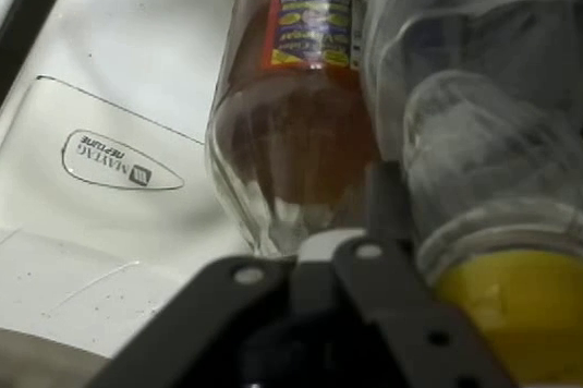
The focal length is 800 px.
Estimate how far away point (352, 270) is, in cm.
12.1
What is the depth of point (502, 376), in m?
0.090
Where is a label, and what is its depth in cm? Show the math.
Location: (108, 164)
Endpoints: (62, 148), (179, 187)
Size in the image = sqrt((179 - 62)^2 + (187 - 148)^2) = 123 px
Actual size ≈ 6.4 cm
Depth = focal length * actual size / size in the image = 800 * 6.4 / 123 = 41.6 cm
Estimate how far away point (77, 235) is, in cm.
40.7
